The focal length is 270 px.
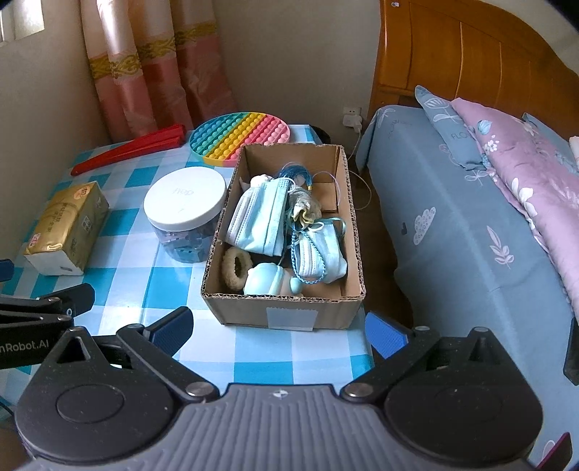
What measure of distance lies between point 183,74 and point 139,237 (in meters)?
0.617

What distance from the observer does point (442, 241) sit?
0.587 m

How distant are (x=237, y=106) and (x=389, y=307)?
1063 mm

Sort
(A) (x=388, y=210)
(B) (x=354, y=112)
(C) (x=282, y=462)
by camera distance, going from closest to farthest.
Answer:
(C) (x=282, y=462)
(A) (x=388, y=210)
(B) (x=354, y=112)

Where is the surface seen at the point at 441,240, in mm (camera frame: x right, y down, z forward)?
(403, -21, 587)

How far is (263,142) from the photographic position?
1.535 ft

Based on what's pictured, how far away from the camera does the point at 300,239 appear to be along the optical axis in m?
0.276

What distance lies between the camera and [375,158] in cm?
100.0

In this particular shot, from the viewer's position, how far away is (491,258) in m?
0.451

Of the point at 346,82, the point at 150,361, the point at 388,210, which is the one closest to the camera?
the point at 150,361

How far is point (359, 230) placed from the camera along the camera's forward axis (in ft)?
3.646

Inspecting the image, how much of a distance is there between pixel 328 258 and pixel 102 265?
29.7 cm

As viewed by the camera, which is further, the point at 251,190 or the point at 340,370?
the point at 251,190

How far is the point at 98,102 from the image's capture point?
1.816 ft

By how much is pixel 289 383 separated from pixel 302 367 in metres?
0.020

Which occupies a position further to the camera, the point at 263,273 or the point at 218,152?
the point at 218,152

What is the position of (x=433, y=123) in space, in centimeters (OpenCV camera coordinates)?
(55.6, -45.7, 78.8)

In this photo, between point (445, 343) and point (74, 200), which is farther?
point (74, 200)

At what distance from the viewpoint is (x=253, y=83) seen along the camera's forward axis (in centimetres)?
103.0

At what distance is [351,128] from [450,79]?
56.2 cm

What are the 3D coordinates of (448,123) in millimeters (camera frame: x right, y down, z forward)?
(578, -430, 722)

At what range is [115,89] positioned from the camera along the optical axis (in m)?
0.527

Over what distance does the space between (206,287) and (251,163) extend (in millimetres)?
212
